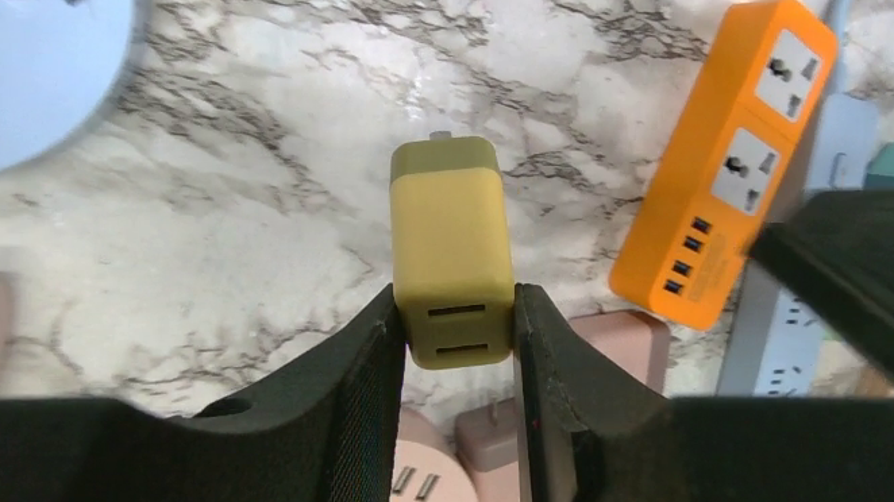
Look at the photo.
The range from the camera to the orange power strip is 10.5 in.
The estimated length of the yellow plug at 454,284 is 2.3 in.
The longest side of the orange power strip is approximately 6.2 in.
